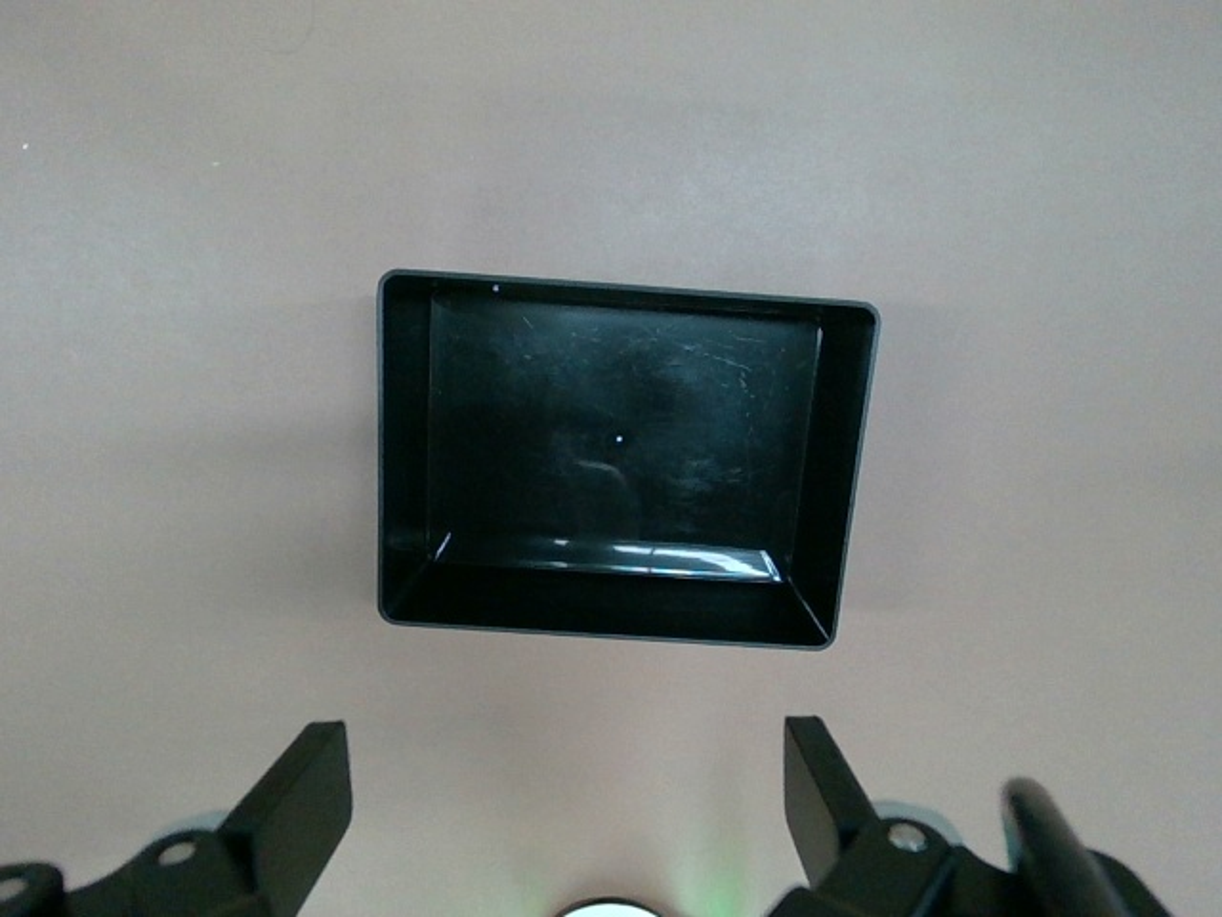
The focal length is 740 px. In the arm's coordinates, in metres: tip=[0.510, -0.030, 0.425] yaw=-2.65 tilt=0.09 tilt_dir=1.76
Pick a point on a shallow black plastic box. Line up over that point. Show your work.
Shallow black plastic box: pixel (613, 459)
Spot straight below the gripper: (611, 426)
Gap right in the picture ≈ 0.001 m
Gap up in the picture ≈ -0.027 m
Picture right, in the arm's axes = (cos(yaw), sin(yaw)) = (cos(-2.65), sin(-2.65)) = (-0.882, -0.472)
Picture up, in the arm's axes = (-sin(yaw), cos(yaw)) = (0.472, -0.882)
Move = gap right · picture right + gap up · picture up = 0.001 · (-0.882, -0.472) + (-0.027) · (0.472, -0.882) = (-0.014, 0.023) m
New position = tip + move = (0.510, -0.030) + (-0.014, 0.023) = (0.496, -0.007) m
Length of the move = √((-0.014)² + 0.023²) = 0.027 m
Lined up already (within 0.02 m)? 0.027 ≥ 0.02, so no
